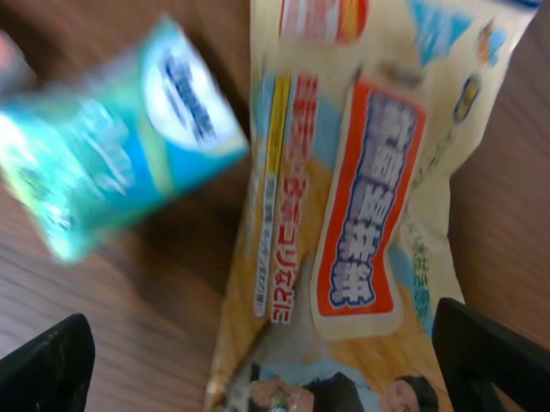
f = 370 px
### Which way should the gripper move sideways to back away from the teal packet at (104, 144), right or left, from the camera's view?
right

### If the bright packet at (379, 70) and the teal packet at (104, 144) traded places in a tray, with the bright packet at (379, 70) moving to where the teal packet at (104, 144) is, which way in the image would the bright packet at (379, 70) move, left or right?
left

